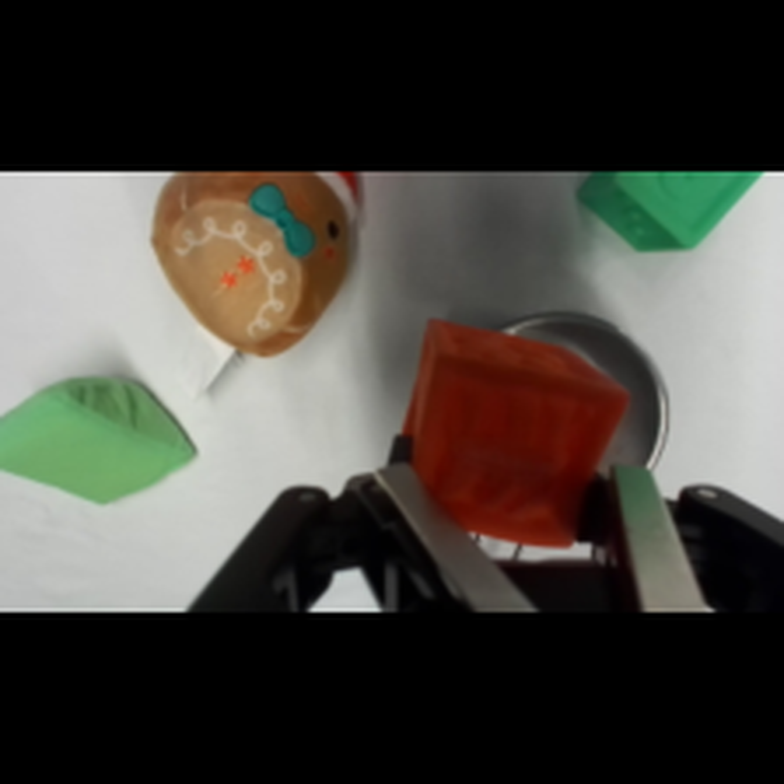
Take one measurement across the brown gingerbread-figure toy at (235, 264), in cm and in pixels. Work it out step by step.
Real size: about 8.9 cm
Opposite edges: (162, 264), (348, 264)
Size in pixels = 348 - 162 = 186 px
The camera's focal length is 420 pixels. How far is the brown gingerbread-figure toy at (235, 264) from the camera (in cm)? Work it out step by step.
Distance = focal length * real size / size in pixels = 420 * 8.9 / 186 = 20.1 cm
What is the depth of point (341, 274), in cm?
22.6
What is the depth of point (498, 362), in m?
0.120
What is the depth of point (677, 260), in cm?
26.0
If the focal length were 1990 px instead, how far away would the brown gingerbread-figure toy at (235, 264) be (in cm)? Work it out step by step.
Distance = focal length * real size / size in pixels = 1990 * 8.9 / 186 = 95.2 cm
